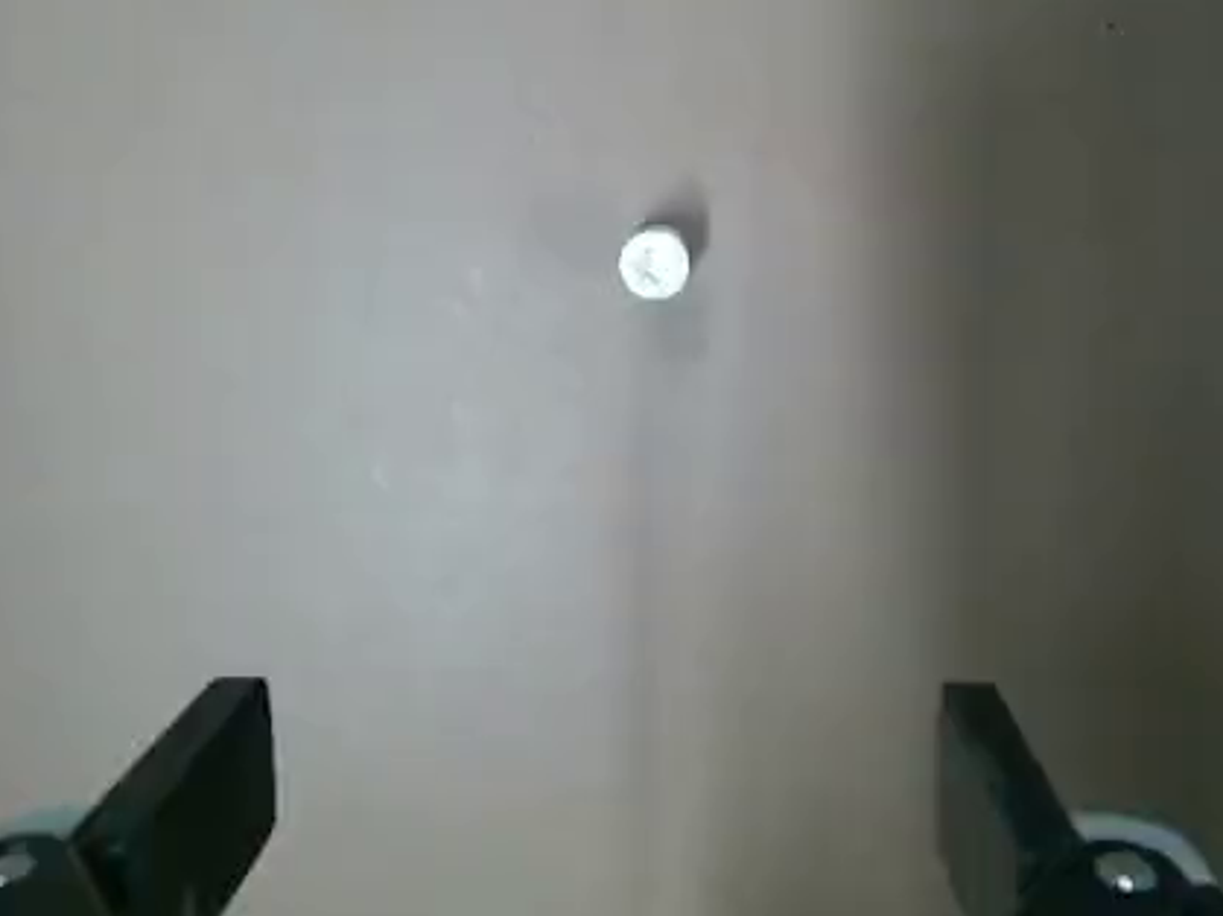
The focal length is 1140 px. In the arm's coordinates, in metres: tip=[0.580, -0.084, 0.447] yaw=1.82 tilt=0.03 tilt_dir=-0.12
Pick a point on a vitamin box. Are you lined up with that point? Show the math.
Vitamin box: at (655, 261)
Where the gripper would land: (681, 295)
Error right in the picture ≈ -0.012 m
Error up in the picture ≈ 0.023 m
Picture right, in the arm's axes = (cos(yaw), sin(yaw)) = (cos(1.82), sin(1.82)) = (-0.247, 0.969)
Picture up, in the arm's axes = (-sin(yaw), cos(yaw)) = (-0.969, -0.247)
Move = error right × picture right + error up × picture up = -0.012 × (-0.247, 0.969) + 0.023 × (-0.969, -0.247) = (-0.019, -0.017) m
Goal = tip + move = (0.580, -0.084) + (-0.019, -0.017) = (0.561, -0.101) m
Length of the move = √((-0.019)² + (-0.017)²) = 0.025 m
Lined up (within 0.02 m)? 0.025 ≥ 0.02, so no
